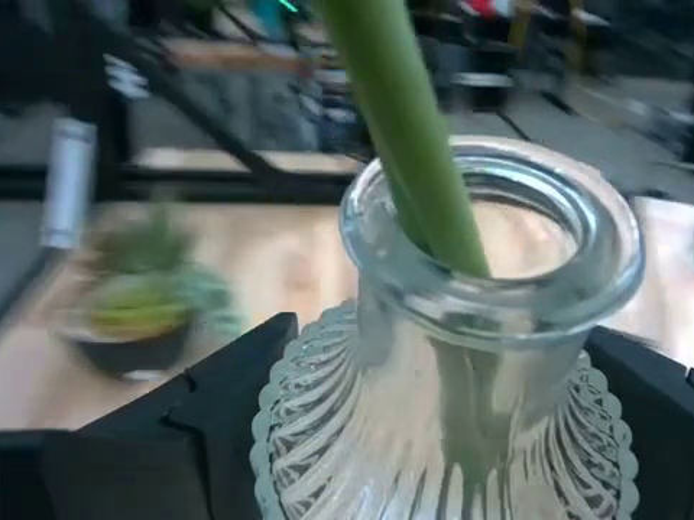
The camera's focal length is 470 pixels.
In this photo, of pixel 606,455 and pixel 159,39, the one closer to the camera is pixel 606,455.
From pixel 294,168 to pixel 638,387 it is 26.6 in.
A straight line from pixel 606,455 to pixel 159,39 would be 69.3 in long.
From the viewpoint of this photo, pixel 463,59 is 15.8 in away.
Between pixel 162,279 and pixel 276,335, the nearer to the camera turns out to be pixel 276,335.
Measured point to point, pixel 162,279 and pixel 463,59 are 12.1 in apart.
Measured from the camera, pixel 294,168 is 28.1 in away.
